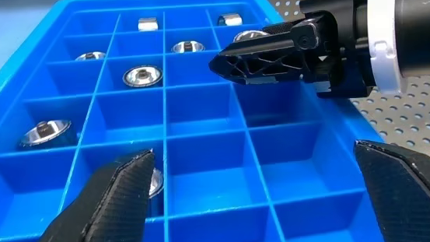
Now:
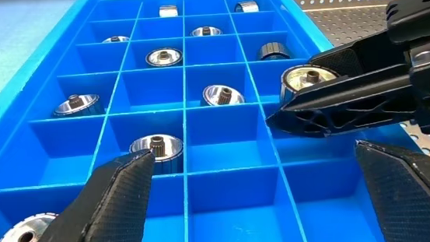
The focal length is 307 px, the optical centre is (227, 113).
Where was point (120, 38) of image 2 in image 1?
[96, 54]
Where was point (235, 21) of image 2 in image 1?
[218, 35]
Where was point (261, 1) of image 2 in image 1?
[245, 13]
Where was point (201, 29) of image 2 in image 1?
[182, 43]
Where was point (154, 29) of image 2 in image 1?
[132, 45]
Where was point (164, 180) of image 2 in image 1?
hidden
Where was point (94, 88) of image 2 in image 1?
[65, 113]
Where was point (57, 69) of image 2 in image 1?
[24, 92]
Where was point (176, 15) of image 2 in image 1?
[156, 28]
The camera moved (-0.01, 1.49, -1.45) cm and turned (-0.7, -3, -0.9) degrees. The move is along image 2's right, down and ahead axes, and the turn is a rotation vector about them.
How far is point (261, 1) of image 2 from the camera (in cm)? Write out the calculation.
In image 1: (245, 13)
Lens distortion: small
Without the rotation = (245, 13) rotated by (0.7, 3, 0.9) degrees = (263, 9)
Shift in y = 9 - 1 = 8 px, too small to triangulate
Depth: about 36.7 cm
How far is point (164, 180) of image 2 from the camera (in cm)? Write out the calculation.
In image 1: hidden, so can't triangulate
Depth: about 15.9 cm
